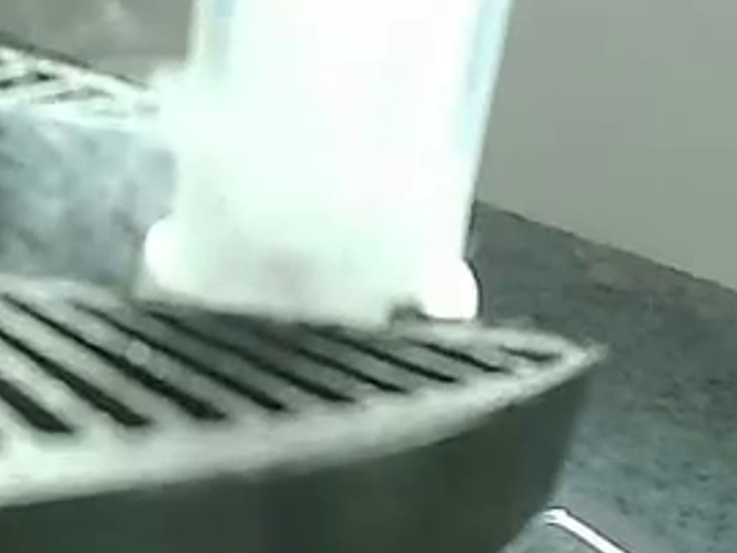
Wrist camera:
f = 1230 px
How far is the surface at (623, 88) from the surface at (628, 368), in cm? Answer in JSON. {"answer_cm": 10.9}
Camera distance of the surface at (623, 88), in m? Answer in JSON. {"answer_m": 0.458}
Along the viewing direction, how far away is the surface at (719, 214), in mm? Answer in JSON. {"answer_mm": 461}
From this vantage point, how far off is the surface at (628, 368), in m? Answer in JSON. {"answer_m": 0.410}
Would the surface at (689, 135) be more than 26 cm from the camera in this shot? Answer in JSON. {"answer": true}
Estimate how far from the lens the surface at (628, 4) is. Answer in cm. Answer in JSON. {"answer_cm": 44.5}
